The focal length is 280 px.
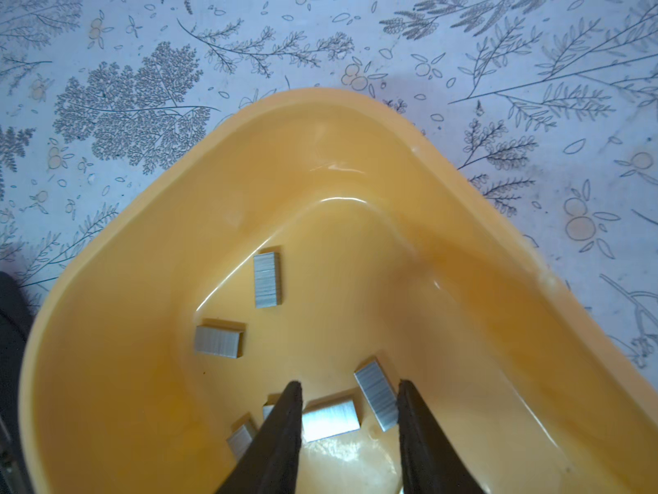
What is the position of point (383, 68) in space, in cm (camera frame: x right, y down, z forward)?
(3.3, -9.9, 15.9)

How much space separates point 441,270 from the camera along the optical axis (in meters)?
0.13

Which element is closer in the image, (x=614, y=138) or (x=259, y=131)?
(x=259, y=131)

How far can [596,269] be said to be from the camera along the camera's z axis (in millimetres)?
120

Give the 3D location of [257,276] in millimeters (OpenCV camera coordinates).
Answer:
(-37, 14, 151)

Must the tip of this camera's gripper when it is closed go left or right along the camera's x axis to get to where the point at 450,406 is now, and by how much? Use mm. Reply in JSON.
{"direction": "right", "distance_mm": 50}

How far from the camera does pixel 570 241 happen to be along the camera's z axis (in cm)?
12.4

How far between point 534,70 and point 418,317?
138mm

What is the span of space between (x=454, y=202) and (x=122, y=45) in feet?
0.86

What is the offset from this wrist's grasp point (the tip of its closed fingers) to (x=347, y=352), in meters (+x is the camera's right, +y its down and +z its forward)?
(0.004, 0.001, 0.044)

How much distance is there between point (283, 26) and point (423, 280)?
174mm

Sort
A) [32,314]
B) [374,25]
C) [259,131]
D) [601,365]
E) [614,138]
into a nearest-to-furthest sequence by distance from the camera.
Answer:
[601,365], [259,131], [614,138], [374,25], [32,314]

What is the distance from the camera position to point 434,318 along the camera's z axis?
0.13 m

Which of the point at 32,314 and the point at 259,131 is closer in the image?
the point at 259,131

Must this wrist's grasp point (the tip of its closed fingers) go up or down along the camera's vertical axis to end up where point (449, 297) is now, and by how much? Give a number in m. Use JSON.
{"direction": "up", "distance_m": 0.026}

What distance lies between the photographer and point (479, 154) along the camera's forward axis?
139 mm

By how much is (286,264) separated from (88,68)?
214mm

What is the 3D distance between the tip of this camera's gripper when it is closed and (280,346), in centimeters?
6.1

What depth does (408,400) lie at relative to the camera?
80 mm

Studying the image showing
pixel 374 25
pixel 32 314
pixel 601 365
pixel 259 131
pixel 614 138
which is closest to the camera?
pixel 601 365

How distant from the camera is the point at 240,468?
64 mm

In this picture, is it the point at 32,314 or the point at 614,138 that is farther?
the point at 32,314

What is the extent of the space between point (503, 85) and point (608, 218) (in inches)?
3.22

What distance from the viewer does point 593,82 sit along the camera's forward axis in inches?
5.10

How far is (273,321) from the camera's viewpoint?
151mm

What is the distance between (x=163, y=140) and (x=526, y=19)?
0.23 m

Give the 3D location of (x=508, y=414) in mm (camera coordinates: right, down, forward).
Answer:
(80, 70, 118)
